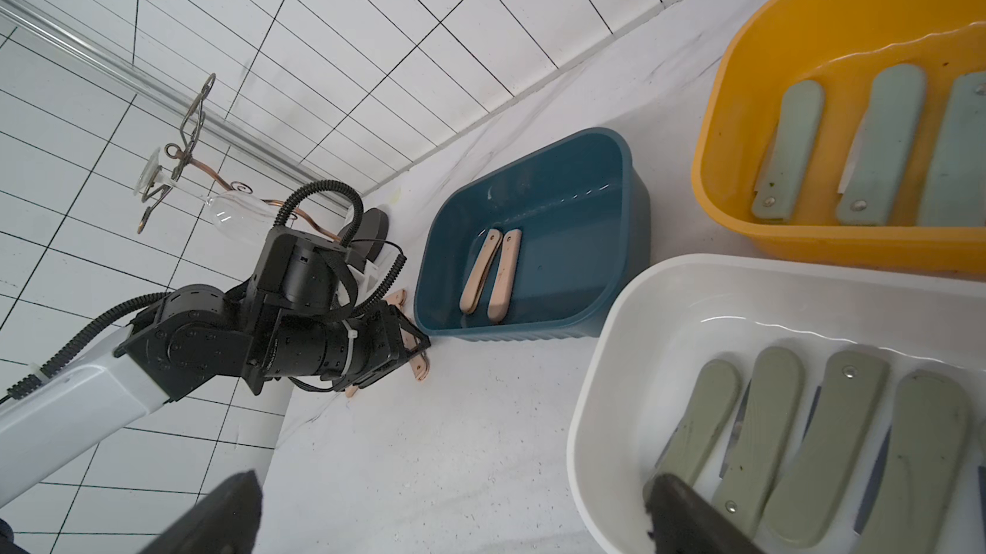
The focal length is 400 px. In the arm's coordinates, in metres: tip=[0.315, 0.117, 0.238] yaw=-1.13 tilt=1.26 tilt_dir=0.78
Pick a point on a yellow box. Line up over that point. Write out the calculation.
Yellow box: at (875, 3)
Spot straight below the gripper: (739, 552)
Offset right in the image ~ 0.178 m
Offset up in the image ~ 0.243 m
Image right, in the arm's axes = (cos(yaw), sin(yaw)) = (cos(-1.13), sin(-1.13)) = (0.427, -0.904)
Image up, in the arm's axes = (-sin(yaw), cos(yaw)) = (0.904, 0.427)
Move = offset right * image right + offset up * image up = 0.178 * (0.427, -0.904) + 0.243 * (0.904, 0.427) = (0.296, -0.057) m
Goal = tip + move = (0.315, 0.117) + (0.296, -0.057) = (0.611, 0.060) m
Distance to move = sqrt(0.296**2 + (-0.057)**2) = 0.301 m
Already lined up (within 0.02 m)? 0.301 >= 0.02, so no
